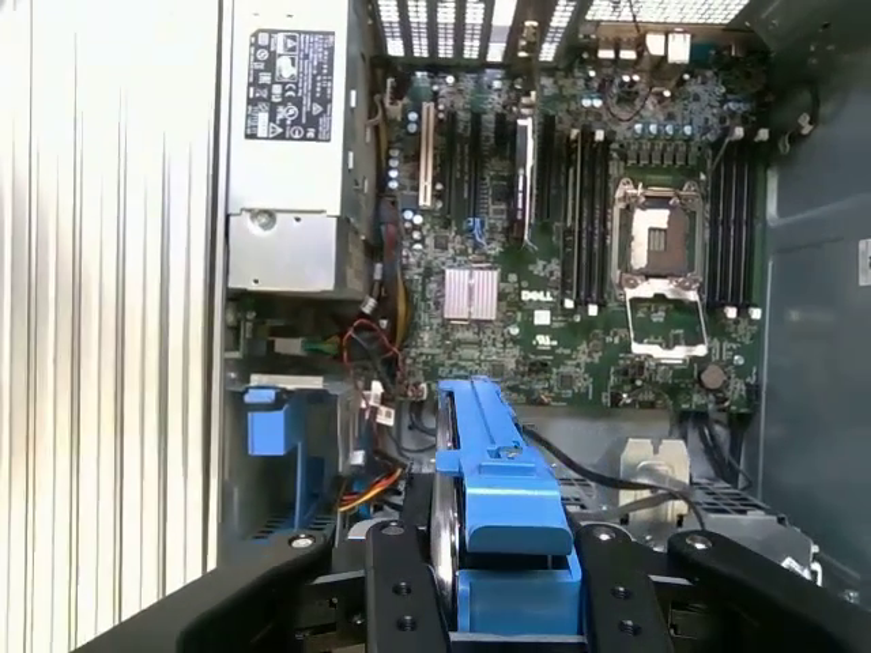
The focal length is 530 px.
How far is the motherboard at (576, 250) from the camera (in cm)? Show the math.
Actual size ≈ 29.7 cm
Endpoints: (575, 405), (579, 57)
Size in pixels = √((579 - 575)² + (405 - 57)²) = 348 px
Distance = focal length × actual size / size in pixels = 530 × 29.7 / 348 = 45.2 cm
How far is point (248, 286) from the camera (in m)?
0.311
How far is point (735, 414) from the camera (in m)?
0.469
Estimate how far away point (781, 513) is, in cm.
42.1
